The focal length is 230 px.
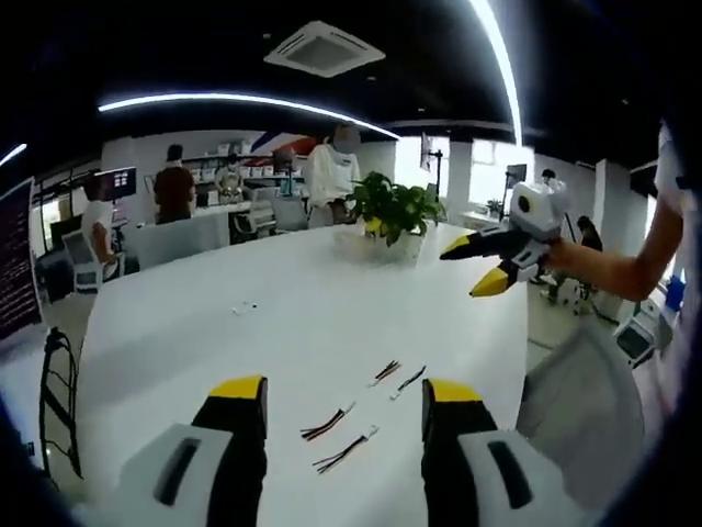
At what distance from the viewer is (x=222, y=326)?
45.3cm

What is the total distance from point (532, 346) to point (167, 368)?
8.220ft

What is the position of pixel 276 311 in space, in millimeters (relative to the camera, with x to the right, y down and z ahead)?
(-173, 94, 532)

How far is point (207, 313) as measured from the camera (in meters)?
0.496

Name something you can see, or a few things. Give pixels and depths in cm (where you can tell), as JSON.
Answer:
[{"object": "dark cable", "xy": [410, 380]}, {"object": "red-striped cable", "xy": [384, 371]}, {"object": "red-and-black cable", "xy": [329, 424]}, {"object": "white table", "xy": [197, 329], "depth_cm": 43.1}]

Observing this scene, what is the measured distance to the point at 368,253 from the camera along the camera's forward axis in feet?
2.980

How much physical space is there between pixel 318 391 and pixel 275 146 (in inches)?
263.15

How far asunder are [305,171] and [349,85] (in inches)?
120.91

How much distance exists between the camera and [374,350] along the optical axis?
0.417 m

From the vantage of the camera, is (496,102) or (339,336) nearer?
(339,336)

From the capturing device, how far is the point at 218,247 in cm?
102.4

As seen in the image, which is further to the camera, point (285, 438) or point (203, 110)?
point (203, 110)

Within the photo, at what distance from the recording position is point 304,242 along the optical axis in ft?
3.750

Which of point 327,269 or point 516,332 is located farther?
point 327,269

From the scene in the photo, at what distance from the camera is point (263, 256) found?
91.0cm

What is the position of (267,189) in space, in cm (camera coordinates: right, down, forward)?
(-110.8, -111.7, 285.1)

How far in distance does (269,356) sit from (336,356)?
0.405 feet

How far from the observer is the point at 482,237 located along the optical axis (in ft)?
0.916
